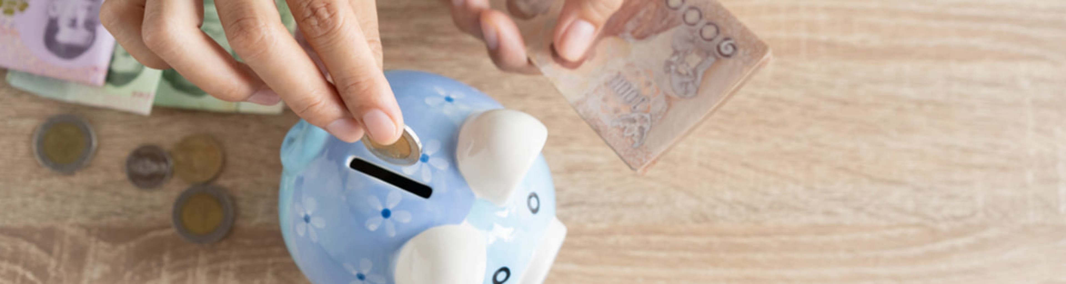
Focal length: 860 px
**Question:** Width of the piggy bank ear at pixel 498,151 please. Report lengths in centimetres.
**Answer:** 3 centimetres.

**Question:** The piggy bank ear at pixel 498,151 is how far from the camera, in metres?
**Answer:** 0.28 metres.

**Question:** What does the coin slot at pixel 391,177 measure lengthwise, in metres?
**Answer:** 0.03 metres.

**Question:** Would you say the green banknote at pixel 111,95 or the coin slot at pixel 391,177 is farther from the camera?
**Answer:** The green banknote.

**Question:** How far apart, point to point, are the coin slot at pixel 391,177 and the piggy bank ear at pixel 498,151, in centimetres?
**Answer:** 4 centimetres.

